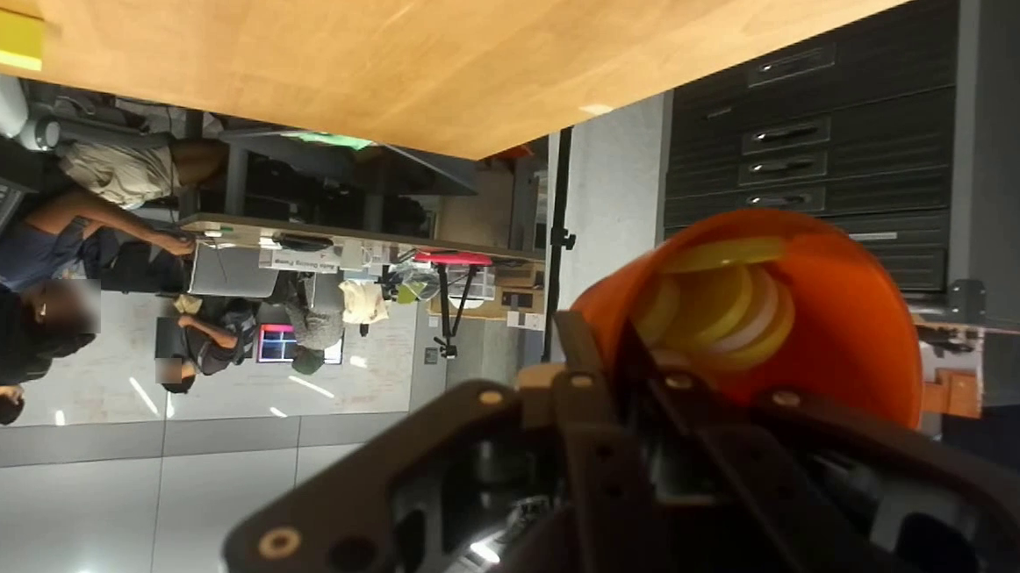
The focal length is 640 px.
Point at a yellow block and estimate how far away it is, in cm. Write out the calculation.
Location: (13, 37)
Endpoints: (7, 66), (18, 13)
Span in the image = sqrt((18 - 7)^2 + (66 - 13)^2) = 54 px
Actual span ≈ 3.8 cm
Distance from the camera = focal length * actual span / span in the image = 640 * 3.8 / 54 = 45.0 cm
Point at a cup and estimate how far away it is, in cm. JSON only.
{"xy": [847, 344], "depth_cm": 17.9}
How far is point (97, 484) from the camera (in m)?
4.46
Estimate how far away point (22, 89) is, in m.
1.59
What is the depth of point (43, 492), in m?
4.31
